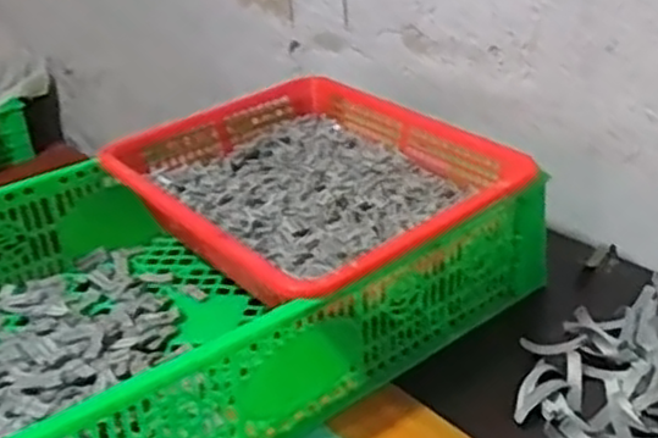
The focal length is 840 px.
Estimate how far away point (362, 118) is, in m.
0.637
